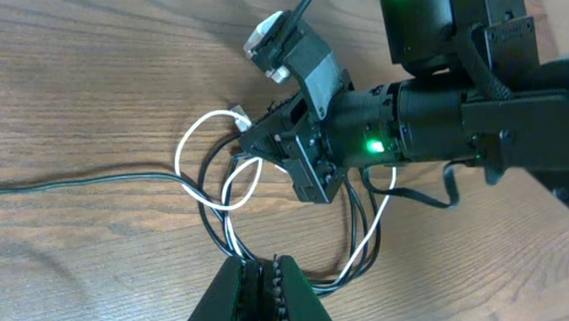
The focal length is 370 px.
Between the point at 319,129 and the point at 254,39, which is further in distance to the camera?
the point at 319,129

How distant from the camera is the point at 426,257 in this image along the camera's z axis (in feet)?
1.56

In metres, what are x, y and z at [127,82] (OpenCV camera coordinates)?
(-0.150, -0.075, 0.341)

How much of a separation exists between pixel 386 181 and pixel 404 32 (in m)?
0.28

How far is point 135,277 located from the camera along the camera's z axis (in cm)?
31.1

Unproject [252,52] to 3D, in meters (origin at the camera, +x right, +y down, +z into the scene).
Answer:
(-0.023, -0.076, 0.258)

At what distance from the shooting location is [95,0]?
0.34m

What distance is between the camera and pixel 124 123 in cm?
33.2

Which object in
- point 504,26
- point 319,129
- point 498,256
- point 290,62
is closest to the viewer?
point 504,26

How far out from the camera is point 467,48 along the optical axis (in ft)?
0.65

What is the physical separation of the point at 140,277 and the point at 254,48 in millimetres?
215

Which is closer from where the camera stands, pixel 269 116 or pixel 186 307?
pixel 269 116

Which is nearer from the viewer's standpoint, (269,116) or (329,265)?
(269,116)

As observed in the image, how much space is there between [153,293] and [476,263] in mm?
421

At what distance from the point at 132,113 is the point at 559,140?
0.32m

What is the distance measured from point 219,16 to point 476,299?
47.9cm

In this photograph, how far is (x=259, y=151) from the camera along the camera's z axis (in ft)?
1.11

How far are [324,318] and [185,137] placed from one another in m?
0.31

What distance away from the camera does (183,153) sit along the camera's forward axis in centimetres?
35.4

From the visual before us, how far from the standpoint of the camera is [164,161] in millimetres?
343

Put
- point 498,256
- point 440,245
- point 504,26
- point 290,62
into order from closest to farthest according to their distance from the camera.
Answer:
point 504,26
point 290,62
point 440,245
point 498,256

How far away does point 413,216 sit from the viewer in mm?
480

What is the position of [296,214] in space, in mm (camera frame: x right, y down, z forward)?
(13, 57, 400)
